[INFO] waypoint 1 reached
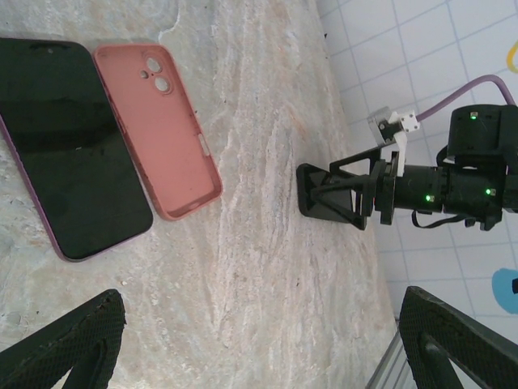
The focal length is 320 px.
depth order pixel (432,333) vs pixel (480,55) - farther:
pixel (480,55)
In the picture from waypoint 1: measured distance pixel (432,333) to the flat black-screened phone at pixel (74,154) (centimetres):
22.5
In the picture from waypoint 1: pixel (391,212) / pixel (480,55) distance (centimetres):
35.6
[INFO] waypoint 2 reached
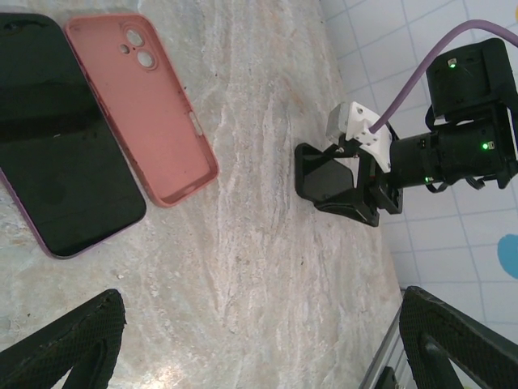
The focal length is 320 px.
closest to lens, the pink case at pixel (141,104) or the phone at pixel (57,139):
phone
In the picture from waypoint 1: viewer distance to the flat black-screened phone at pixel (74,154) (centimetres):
21.3
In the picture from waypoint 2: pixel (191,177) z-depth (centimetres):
27.9
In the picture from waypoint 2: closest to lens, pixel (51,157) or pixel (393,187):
pixel (51,157)
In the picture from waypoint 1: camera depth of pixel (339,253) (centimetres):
48.5
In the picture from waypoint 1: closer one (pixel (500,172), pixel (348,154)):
pixel (500,172)
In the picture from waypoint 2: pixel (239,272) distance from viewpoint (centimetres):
30.4
